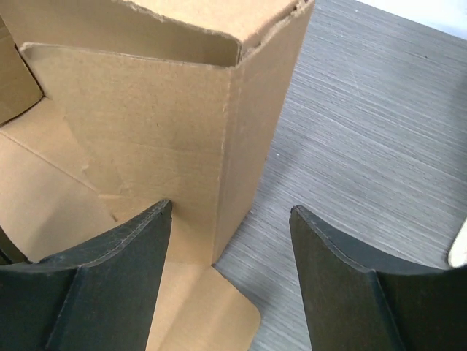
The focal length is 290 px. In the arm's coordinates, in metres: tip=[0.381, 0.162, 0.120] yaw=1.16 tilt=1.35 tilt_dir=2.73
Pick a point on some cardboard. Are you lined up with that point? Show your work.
Cardboard: pixel (20, 91)
Where the gripper would land if lowered vertically: (230, 253)
Offset right in the image ≈ -0.215 m
Offset up in the image ≈ 0.152 m
Image right, in the arm's axes = (cos(yaw), sin(yaw)) = (cos(1.16), sin(1.16)) = (0.399, 0.917)
Image up, in the arm's axes = (-sin(yaw), cos(yaw)) = (-0.917, 0.399)
Move = offset right × image right + offset up × image up = -0.215 × (0.399, 0.917) + 0.152 × (-0.917, 0.399) = (-0.225, -0.137) m
New position = tip + move = (0.381, 0.162) + (-0.225, -0.137) = (0.156, 0.025) m
Length of the move = √((-0.225)² + (-0.137)²) = 0.263 m
Lined up (within 0.02 m)? 0.263 ≥ 0.02, so no
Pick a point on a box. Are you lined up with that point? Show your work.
Box: pixel (159, 107)
Where the gripper would land if lowered vertically: (230, 253)
Offset right in the image ≈ -0.024 m
Offset up in the image ≈ 0.013 m
Image right, in the arm's axes = (cos(yaw), sin(yaw)) = (cos(1.16), sin(1.16)) = (0.399, 0.917)
Image up, in the arm's axes = (-sin(yaw), cos(yaw)) = (-0.917, 0.399)
Move = offset right × image right + offset up × image up = -0.024 × (0.399, 0.917) + 0.013 × (-0.917, 0.399) = (-0.021, -0.017) m
New position = tip + move = (0.381, 0.162) + (-0.021, -0.017) = (0.360, 0.145) m
Length of the move = √((-0.021)² + (-0.017)²) = 0.027 m
Lined up (within 0.02 m)? 0.027 ≥ 0.02, so no
